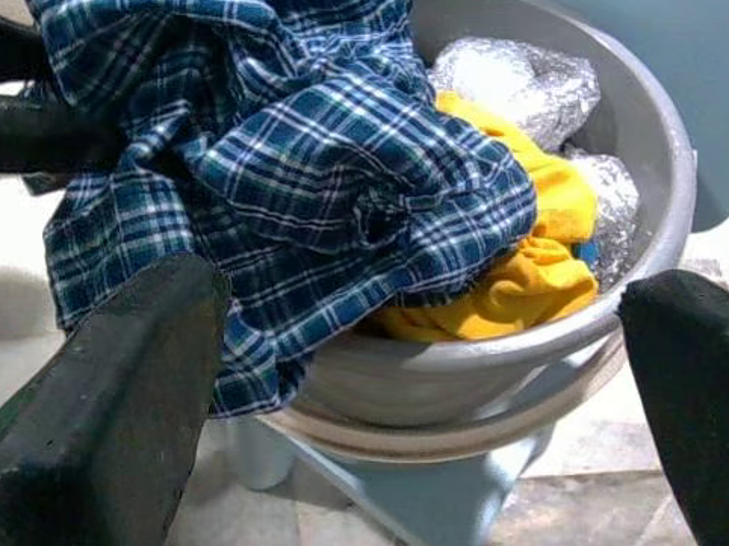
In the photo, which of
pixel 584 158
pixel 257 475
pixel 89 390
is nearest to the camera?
pixel 89 390

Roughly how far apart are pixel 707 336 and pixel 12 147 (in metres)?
0.233

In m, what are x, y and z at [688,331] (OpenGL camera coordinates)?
(0.044, -0.008, -0.082)

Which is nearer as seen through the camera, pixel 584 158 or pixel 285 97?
pixel 285 97

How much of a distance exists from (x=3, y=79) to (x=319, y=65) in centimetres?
13.3

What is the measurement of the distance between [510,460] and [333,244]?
0.388 metres

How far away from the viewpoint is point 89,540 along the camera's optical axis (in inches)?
2.49

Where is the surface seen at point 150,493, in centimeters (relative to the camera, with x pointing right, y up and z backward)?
(-2.6, -2.6, -7.4)

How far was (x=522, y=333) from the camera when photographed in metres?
0.278

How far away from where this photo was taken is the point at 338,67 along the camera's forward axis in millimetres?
249

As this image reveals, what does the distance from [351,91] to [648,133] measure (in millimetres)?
224

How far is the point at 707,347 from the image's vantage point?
78 mm

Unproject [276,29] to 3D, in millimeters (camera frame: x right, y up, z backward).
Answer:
(-34, 92, -234)

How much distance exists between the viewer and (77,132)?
242 millimetres

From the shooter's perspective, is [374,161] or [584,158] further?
[584,158]

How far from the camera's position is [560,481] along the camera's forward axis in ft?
2.668

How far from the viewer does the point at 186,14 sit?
0.745ft

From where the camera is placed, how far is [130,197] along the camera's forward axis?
0.771 feet

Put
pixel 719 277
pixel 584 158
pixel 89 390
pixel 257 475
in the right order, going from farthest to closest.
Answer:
1. pixel 719 277
2. pixel 257 475
3. pixel 584 158
4. pixel 89 390

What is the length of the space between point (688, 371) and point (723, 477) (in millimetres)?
14

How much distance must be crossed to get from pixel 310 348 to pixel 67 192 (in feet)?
0.406

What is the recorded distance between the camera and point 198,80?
0.247 metres

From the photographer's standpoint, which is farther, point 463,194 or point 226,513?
point 226,513
